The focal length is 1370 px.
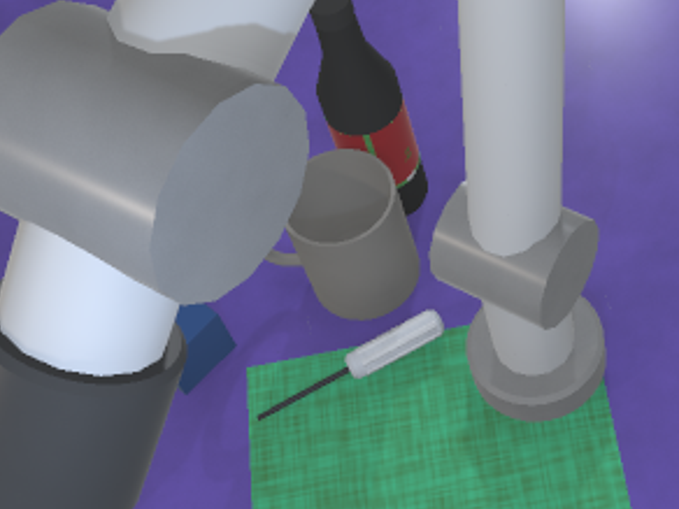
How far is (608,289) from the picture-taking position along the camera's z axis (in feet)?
3.366

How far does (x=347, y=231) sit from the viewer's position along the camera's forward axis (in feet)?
3.609

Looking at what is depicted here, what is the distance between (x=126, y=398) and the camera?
1.550ft

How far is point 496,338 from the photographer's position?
94.3 cm

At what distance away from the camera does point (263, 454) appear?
3.344 feet

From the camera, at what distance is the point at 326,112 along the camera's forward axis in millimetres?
1003

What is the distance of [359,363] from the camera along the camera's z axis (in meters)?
1.018

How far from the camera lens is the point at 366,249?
984mm
